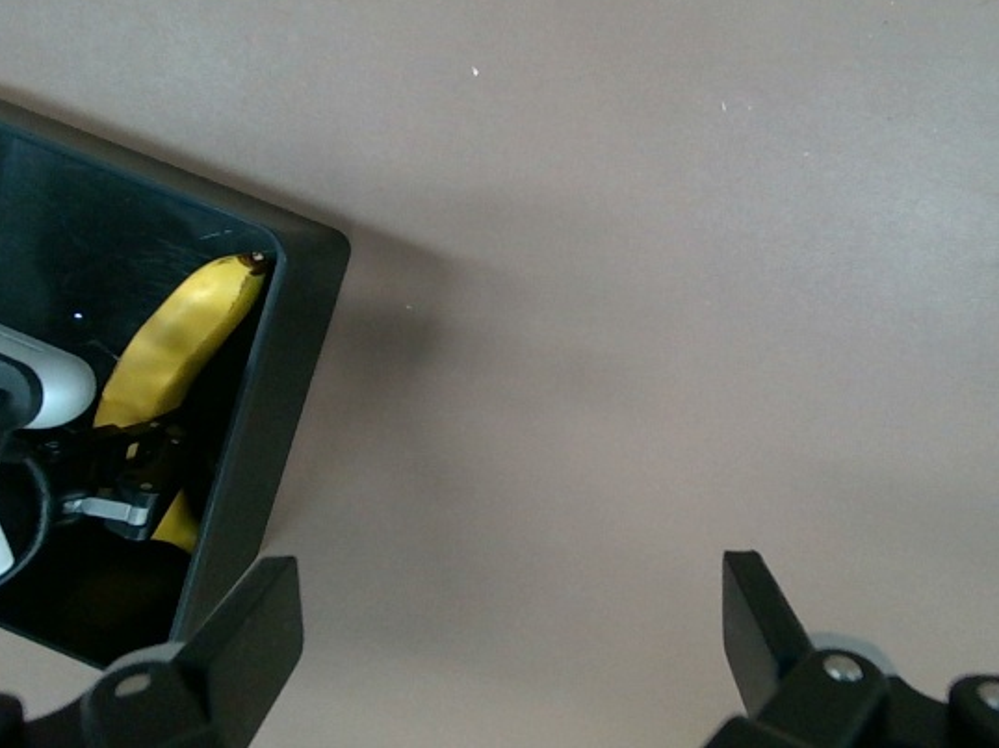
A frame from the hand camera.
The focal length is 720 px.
fingertips to the banana @ (x=186, y=331) = 27.6 cm.
the box @ (x=82, y=232) separation from fingertips = 39.4 cm.
